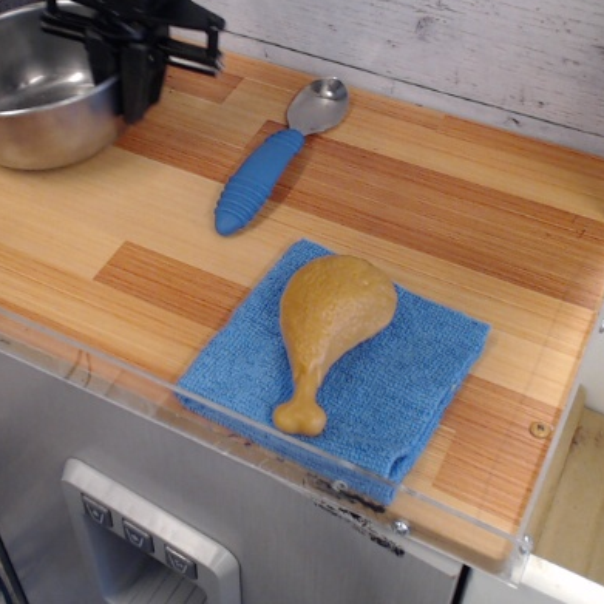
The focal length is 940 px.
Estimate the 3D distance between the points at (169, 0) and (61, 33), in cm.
6.3
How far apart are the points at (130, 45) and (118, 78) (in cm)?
3.1
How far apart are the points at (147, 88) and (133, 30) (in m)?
0.031
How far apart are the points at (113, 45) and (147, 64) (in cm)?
2.1
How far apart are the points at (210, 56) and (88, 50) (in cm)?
6.5
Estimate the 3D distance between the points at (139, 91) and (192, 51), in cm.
3.7
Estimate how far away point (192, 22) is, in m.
0.457
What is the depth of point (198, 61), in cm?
47.3
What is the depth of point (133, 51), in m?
0.472
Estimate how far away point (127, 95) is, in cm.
51.8
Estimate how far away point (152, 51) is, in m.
0.469
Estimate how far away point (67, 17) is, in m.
0.491
